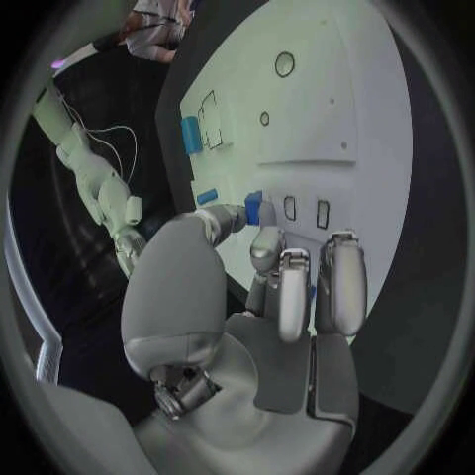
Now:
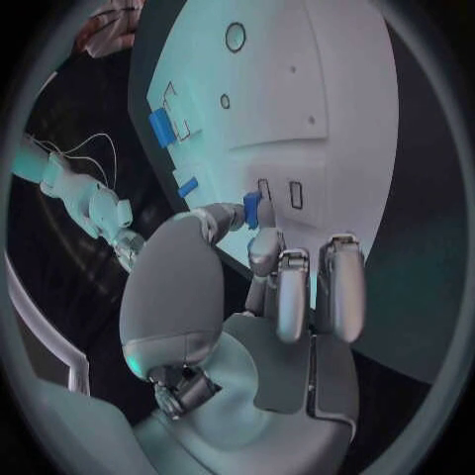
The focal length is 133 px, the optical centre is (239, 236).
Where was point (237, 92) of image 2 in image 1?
[278, 112]
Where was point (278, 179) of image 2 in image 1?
[305, 198]
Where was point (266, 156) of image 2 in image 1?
[296, 175]
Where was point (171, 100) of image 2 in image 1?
[208, 108]
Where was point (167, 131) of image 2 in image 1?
[196, 139]
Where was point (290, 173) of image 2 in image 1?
[318, 192]
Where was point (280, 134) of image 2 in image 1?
[313, 154]
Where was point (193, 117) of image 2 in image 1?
[227, 128]
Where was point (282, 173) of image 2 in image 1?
[309, 192]
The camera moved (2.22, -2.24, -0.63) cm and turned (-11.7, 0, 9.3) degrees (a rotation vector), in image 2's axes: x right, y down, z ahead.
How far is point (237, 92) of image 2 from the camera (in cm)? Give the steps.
In image 1: (278, 112)
Lens distortion: too large to triangulate
Estimated depth ≈ 9.2 cm
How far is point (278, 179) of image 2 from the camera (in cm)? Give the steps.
In image 1: (305, 198)
Lens distortion: too large to triangulate
Estimated depth ≈ 12.1 cm
